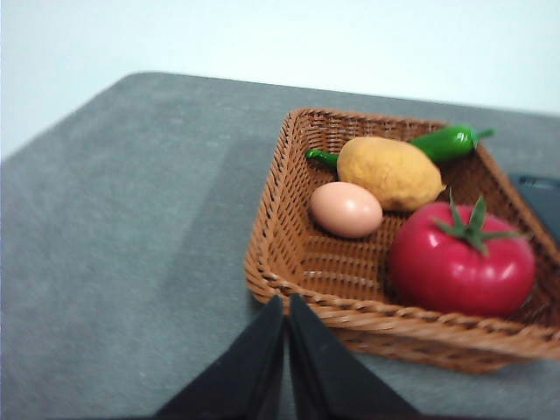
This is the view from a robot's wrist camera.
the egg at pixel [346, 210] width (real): 6 centimeters
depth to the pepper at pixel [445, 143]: 38 centimeters
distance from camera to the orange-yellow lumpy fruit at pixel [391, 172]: 33 centimeters
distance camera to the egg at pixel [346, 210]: 31 centimeters
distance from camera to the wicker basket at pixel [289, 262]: 27 centimeters
